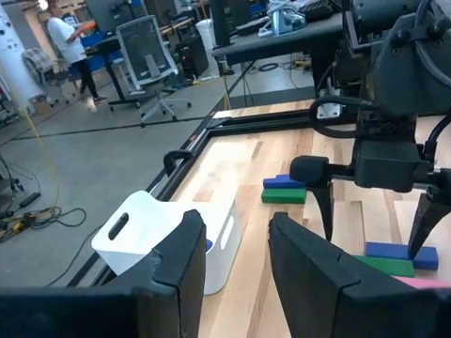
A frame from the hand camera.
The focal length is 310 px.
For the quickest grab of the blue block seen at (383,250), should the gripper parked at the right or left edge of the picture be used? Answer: right
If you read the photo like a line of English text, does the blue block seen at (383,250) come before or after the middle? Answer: after
